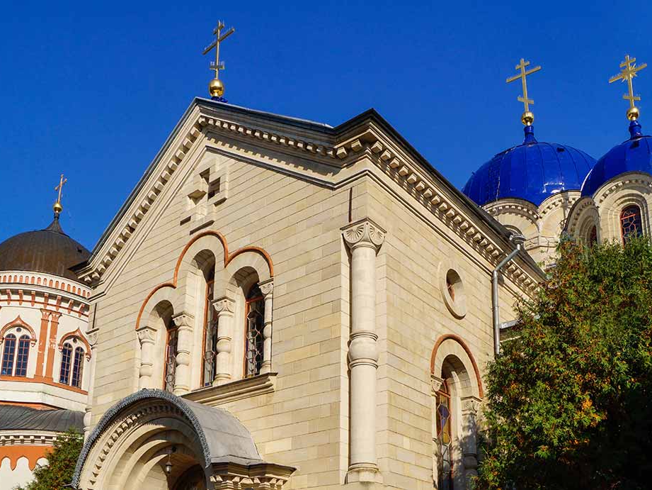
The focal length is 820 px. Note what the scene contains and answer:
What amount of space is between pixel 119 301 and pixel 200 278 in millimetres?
2564

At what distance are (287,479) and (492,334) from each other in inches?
259

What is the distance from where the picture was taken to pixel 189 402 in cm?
1410

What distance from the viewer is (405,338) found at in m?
14.5

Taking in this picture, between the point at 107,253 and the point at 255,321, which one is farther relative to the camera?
the point at 107,253

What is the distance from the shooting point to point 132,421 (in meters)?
15.3

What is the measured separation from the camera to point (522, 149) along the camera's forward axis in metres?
34.0

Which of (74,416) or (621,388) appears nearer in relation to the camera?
(621,388)

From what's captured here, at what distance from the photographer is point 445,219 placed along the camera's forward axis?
16943 millimetres

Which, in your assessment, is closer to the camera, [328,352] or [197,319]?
[328,352]

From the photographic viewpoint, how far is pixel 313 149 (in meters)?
15.4

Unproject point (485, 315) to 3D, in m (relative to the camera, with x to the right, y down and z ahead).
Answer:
(3.50, 1.55, 18.01)

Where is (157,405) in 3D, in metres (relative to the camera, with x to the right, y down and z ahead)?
(-3.03, 2.89, 14.79)

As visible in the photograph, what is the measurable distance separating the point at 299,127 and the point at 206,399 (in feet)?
17.8

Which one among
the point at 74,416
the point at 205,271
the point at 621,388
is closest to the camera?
the point at 621,388

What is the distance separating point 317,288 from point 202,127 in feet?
19.2

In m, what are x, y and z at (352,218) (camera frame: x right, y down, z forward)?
(0.47, -0.46, 14.45)

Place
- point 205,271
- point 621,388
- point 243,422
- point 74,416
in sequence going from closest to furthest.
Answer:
1. point 621,388
2. point 243,422
3. point 205,271
4. point 74,416

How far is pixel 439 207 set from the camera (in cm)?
1665

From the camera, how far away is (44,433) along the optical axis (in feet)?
104

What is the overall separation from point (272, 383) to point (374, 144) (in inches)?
180

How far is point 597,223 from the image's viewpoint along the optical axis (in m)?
26.5

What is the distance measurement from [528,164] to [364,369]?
22.1 metres
